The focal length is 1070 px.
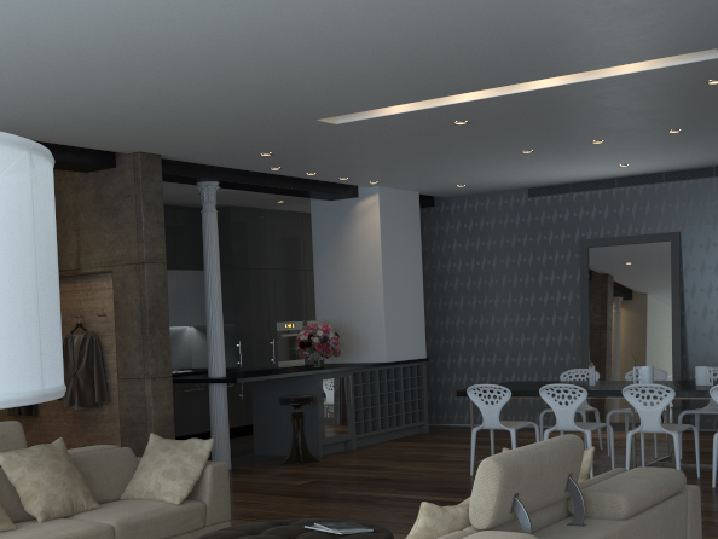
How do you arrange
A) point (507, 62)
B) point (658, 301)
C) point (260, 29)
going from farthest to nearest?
point (658, 301), point (507, 62), point (260, 29)

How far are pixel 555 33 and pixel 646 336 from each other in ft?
23.4

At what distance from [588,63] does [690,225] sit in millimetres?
6052

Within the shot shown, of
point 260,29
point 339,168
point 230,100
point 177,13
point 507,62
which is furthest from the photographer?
point 339,168

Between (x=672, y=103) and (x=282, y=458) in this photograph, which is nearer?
(x=672, y=103)

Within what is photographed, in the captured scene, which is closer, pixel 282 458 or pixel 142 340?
pixel 142 340

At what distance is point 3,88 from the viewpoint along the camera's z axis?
675cm

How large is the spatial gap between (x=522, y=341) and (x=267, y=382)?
3.56 meters

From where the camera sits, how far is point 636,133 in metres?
9.72

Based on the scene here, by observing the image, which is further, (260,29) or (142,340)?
(142,340)

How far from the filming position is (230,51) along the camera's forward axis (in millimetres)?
6130

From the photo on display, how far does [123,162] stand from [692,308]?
264 inches

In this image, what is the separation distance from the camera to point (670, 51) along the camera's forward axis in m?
6.67

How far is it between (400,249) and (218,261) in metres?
2.89

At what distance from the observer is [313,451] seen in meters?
11.4

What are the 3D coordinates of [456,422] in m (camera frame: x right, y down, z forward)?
(1.28, 2.01, 14.03)

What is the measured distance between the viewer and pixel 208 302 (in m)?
10.7

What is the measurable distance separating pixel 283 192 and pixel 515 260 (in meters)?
3.34

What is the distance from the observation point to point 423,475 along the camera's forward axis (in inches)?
382

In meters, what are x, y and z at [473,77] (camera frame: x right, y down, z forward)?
(0.75, -1.25, 7.13)

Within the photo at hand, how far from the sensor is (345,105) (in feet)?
25.7

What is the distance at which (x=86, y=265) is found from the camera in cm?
972

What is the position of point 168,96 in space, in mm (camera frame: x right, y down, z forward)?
(-1267, -1149, 7202)
